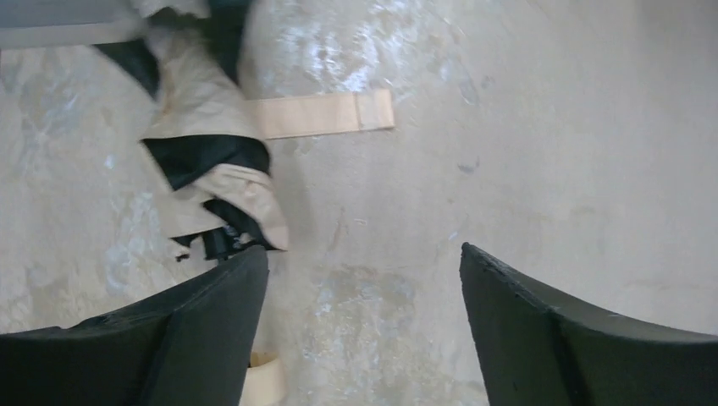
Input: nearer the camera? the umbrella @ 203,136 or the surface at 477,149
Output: umbrella @ 203,136
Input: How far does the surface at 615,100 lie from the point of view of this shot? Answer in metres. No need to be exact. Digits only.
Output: 0.32
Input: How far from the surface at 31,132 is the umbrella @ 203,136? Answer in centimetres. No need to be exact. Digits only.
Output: 14
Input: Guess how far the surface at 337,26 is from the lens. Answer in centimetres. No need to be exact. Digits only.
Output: 28
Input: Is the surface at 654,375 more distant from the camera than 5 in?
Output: no
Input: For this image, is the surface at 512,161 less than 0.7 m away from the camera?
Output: yes
